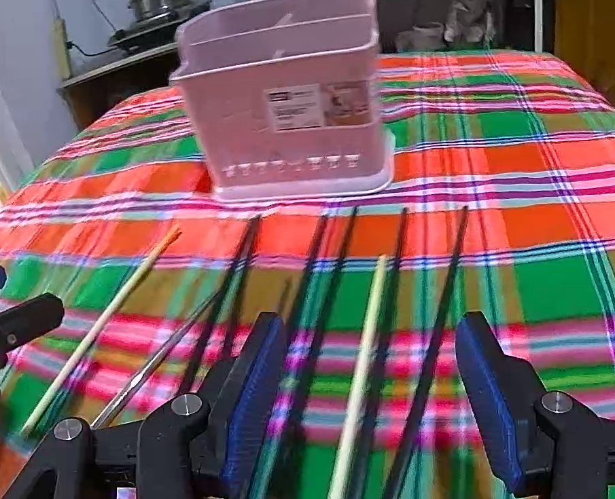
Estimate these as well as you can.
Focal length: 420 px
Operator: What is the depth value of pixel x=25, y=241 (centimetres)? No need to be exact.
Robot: 36cm
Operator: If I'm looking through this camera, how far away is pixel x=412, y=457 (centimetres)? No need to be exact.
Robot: 15cm
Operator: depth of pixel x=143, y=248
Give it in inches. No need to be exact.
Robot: 12in
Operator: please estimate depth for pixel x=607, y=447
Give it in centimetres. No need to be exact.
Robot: 6cm
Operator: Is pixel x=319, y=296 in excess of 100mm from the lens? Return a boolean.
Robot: True
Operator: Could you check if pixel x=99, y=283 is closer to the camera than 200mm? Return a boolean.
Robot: False
